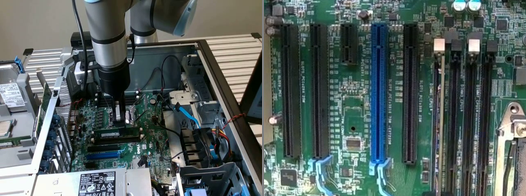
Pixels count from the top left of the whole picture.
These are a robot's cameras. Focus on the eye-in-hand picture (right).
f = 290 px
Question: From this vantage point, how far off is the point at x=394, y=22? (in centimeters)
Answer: 18.7

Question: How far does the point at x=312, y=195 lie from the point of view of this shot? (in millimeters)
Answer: 208

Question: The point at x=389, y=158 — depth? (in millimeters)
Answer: 195

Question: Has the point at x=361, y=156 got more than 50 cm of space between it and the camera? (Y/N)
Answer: N

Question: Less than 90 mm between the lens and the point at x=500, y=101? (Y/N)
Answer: N

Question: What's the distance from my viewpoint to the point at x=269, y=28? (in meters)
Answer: 0.189

